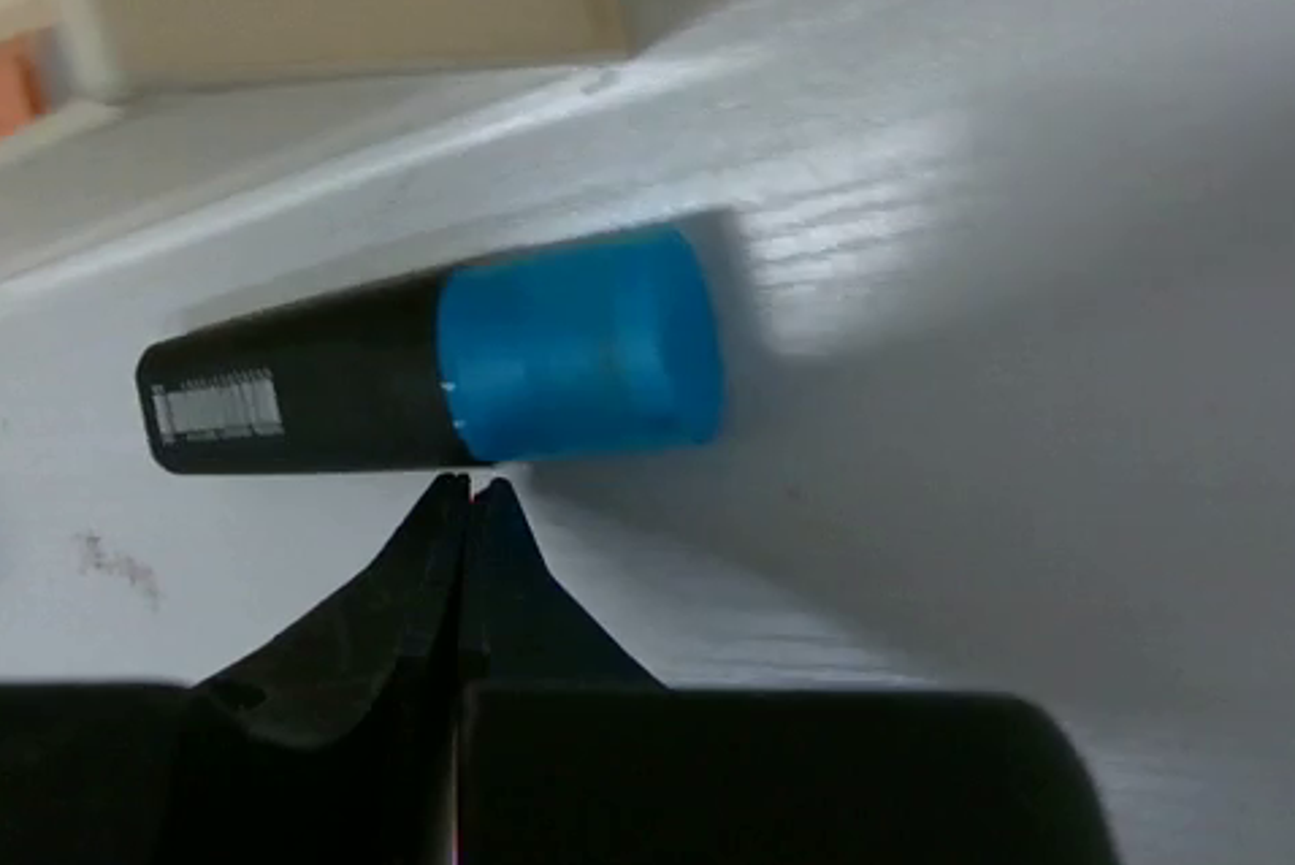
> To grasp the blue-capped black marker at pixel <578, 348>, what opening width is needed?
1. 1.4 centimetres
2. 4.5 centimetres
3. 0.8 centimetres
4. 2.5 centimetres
4. 2.5 centimetres
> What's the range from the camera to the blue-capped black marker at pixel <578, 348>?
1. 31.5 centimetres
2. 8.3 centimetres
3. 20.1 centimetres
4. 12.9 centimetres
4. 12.9 centimetres
